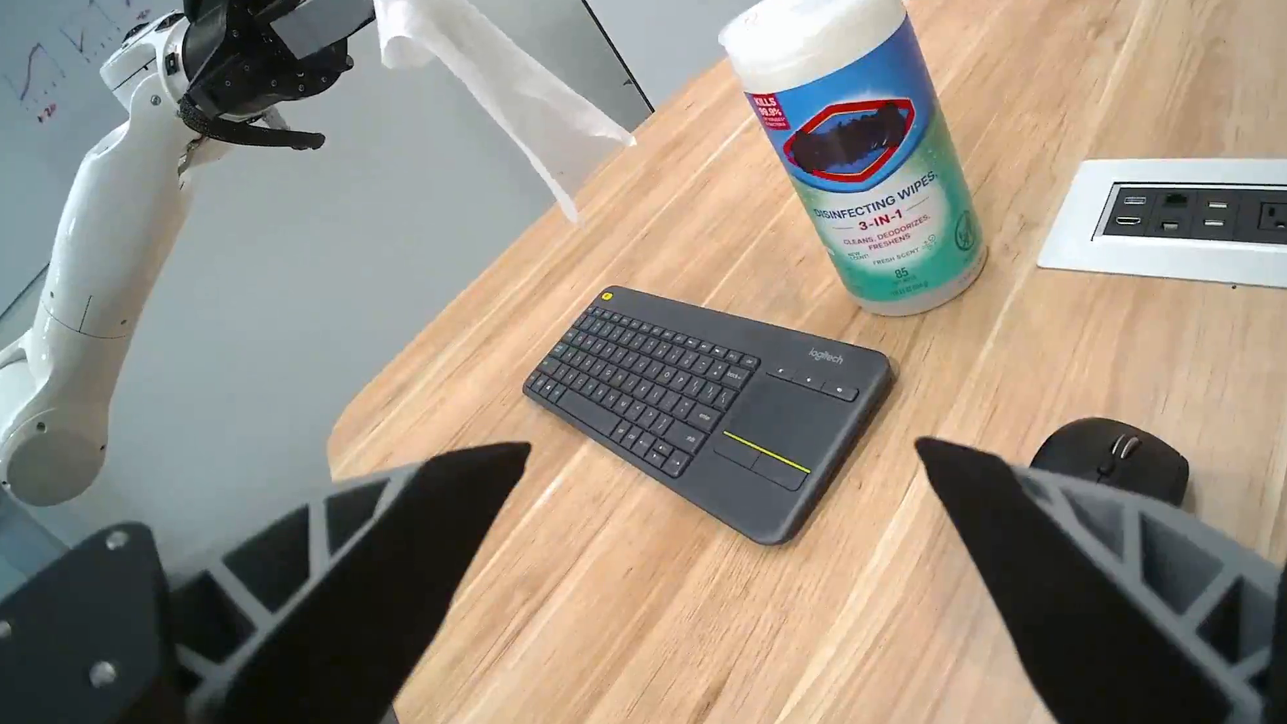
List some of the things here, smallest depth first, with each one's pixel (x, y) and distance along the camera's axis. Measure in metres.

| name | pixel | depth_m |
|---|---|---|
| black computer mouse | [1115, 453] | 0.264 |
| black keyboard | [748, 420] | 0.416 |

